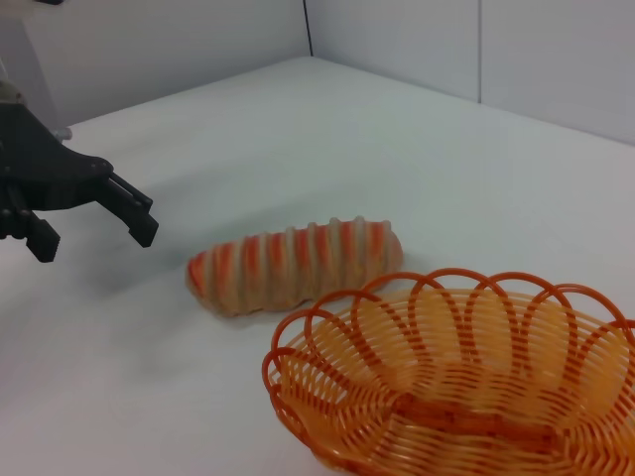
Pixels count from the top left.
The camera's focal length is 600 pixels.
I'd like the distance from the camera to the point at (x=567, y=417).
Close to 0.297 m.
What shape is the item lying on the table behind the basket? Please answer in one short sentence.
It is long and rounded, like a thick log with ridges.
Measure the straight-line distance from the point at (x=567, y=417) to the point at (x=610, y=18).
Just about 0.367 m.
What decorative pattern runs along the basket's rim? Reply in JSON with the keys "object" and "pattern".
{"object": "basket rim", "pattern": "a row of overlapping open loops"}
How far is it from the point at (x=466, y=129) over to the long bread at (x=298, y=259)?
Roughly 0.325 m in a straight line.
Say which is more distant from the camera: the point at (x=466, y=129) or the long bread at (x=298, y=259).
The point at (x=466, y=129), I'd say.
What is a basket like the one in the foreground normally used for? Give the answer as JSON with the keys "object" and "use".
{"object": "basket", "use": "holding or serving food such as bread or fruit"}
